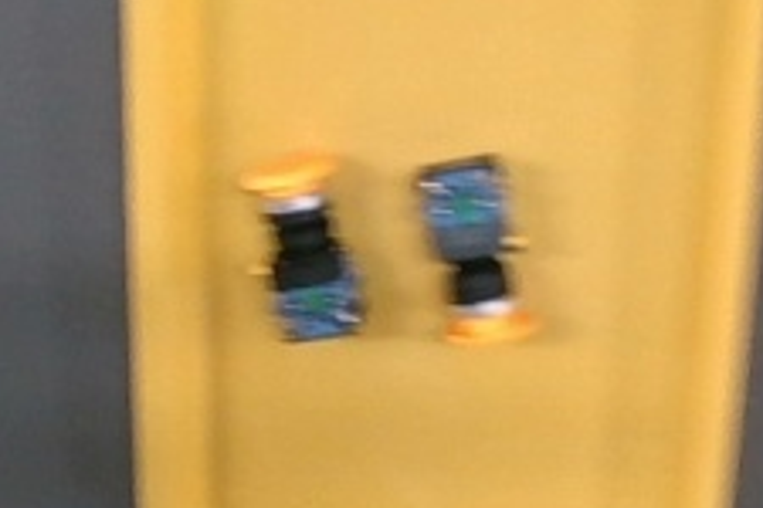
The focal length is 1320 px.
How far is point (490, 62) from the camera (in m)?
0.57
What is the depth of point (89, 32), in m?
0.58
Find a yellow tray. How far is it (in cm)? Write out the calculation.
Position in the image: (574, 25)
Opposite edges: (131, 220), (754, 254)
Span in the image = sqrt((754 - 131)^2 + (254 - 220)^2) = 624 px
Real span ≈ 26.8 cm
Distance from the camera = focal length * real span / span in the image = 1320 * 26.8 / 624 = 56.7 cm
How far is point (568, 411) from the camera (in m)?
0.61
